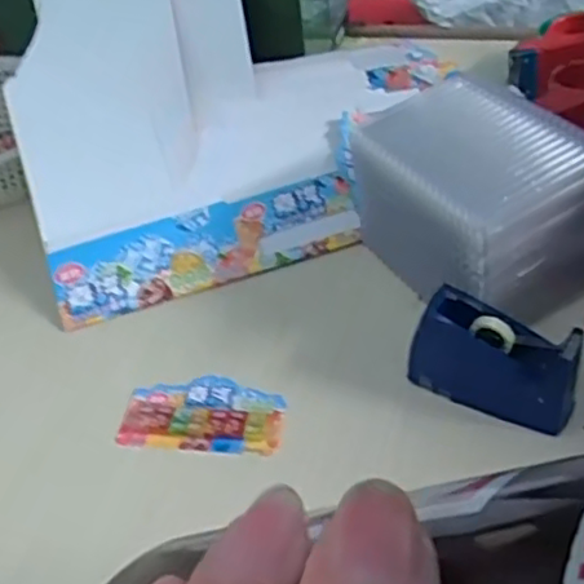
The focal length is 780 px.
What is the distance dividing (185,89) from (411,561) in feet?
2.914

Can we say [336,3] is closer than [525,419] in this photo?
No

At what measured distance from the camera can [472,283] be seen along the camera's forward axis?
666 millimetres

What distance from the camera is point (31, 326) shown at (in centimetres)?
80.1

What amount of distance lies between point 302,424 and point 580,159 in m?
0.327

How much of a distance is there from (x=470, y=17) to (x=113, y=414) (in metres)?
1.013

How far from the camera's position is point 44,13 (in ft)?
2.871

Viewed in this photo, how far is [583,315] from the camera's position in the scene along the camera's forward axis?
74.1 centimetres

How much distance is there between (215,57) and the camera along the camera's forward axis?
0.915m

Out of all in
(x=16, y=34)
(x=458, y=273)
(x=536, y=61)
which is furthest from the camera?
(x=16, y=34)

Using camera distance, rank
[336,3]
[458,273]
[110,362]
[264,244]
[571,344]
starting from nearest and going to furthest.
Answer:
[571,344]
[458,273]
[110,362]
[264,244]
[336,3]

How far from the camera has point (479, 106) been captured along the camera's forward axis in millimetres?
725

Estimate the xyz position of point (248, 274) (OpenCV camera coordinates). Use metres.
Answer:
(-0.046, -0.019, 0.823)

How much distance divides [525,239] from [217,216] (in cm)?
33.6

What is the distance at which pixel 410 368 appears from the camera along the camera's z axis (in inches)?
27.24

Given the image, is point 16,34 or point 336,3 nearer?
point 16,34

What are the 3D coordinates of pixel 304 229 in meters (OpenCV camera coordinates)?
(0.013, -0.068, 0.837)

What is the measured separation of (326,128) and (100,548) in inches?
20.35

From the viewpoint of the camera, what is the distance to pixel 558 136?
66.8 centimetres

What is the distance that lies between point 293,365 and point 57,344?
0.240 metres

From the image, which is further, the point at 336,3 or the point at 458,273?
the point at 336,3

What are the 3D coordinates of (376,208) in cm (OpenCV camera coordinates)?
(8.4, -8.2, 76.1)

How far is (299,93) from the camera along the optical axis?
0.921 meters
